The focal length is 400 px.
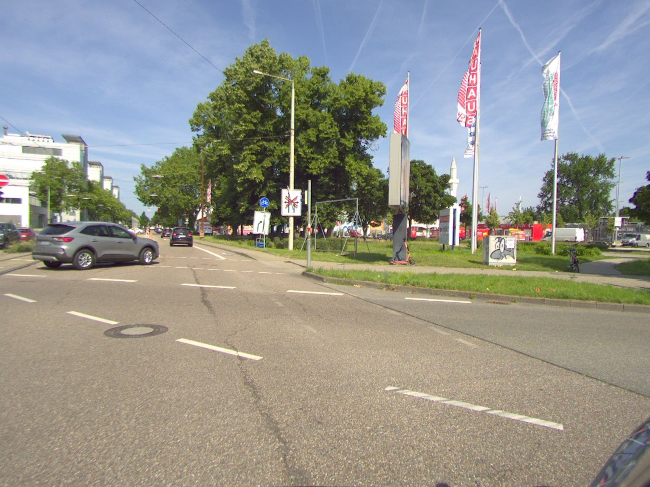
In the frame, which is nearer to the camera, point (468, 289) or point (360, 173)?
point (468, 289)

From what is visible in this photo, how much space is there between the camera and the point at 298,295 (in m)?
9.50

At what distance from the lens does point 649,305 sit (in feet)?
29.1

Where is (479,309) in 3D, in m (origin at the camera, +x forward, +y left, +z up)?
(8.32, -3.16, -1.30)

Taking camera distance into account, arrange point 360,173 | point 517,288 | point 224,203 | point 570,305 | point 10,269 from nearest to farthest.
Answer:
point 570,305, point 517,288, point 10,269, point 360,173, point 224,203

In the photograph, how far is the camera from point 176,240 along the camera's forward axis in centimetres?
3249

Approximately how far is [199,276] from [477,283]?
8.17 m

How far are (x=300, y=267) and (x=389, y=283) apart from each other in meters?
5.87

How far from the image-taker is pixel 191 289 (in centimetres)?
986

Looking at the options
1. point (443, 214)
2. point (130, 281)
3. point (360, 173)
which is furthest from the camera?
point (360, 173)

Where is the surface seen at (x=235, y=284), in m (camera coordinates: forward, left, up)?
(10.98, 2.46, -1.08)

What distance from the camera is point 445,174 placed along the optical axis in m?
41.7

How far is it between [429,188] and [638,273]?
77.6ft

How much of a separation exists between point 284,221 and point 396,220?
1165 inches

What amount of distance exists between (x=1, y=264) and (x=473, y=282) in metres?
16.5

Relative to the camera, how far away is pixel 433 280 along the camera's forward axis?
11342 mm

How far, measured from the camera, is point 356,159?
44.2 m

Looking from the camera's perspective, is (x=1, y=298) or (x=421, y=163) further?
(x=421, y=163)

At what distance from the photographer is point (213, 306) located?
25.9 feet

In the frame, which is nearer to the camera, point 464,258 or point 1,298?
point 1,298

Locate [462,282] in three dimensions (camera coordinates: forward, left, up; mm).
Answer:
(10816, -3644, -993)

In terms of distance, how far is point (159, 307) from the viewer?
25.0 ft

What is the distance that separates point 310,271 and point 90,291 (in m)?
6.94
